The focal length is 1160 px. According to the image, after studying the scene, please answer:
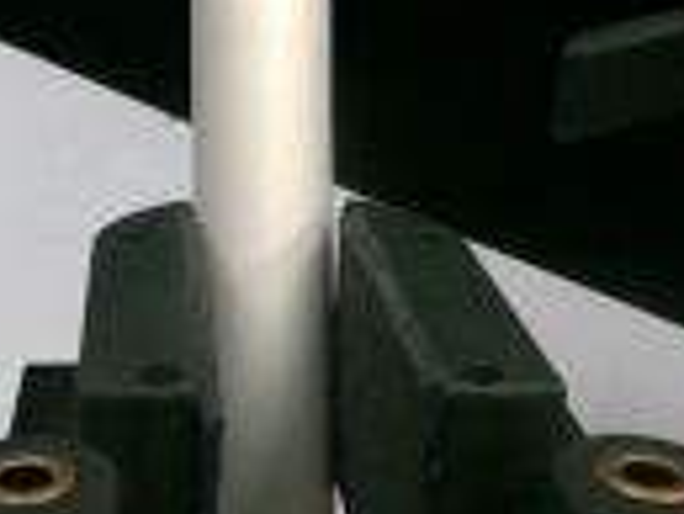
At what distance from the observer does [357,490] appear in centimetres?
9.4

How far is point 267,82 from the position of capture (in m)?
0.10

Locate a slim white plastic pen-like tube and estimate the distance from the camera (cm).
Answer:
(262, 251), 9.7 cm

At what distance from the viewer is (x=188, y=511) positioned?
0.08 m

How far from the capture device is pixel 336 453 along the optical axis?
0.328ft

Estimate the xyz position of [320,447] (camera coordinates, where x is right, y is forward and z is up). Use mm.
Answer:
(-2, 99, -16)

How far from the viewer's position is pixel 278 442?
9.7 centimetres

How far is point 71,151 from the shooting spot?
496 millimetres

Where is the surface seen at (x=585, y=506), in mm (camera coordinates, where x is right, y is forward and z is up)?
(14, 70, -15)

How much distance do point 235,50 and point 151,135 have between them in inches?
16.79

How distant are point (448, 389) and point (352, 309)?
20 millimetres

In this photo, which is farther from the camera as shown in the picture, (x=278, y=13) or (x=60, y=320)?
(x=60, y=320)

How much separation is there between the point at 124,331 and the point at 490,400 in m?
0.03

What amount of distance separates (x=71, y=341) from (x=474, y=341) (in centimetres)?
33.1

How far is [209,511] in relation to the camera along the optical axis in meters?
0.08

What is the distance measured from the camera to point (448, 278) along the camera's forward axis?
0.09 meters
